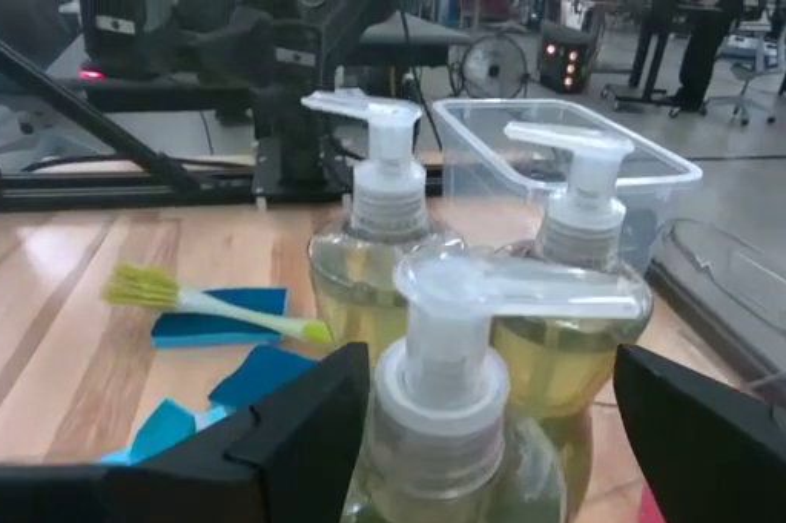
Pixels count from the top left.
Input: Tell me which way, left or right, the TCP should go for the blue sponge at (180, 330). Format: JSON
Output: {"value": "left"}
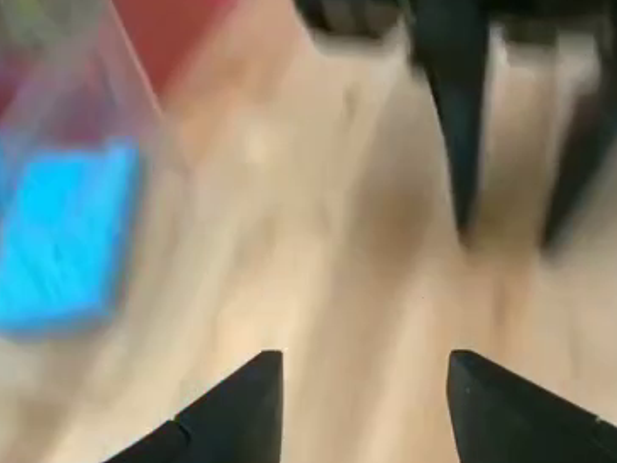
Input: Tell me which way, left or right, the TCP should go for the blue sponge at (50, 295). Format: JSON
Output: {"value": "left"}
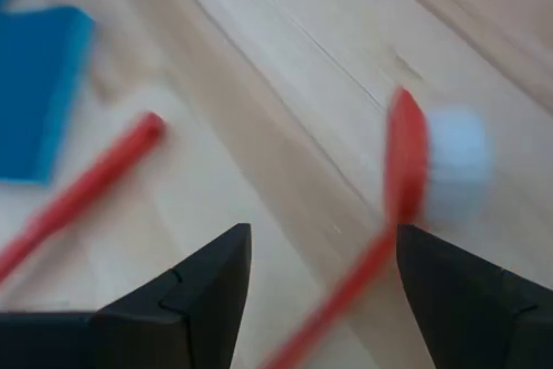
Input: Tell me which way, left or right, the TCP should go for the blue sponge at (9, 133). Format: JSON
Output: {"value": "left"}
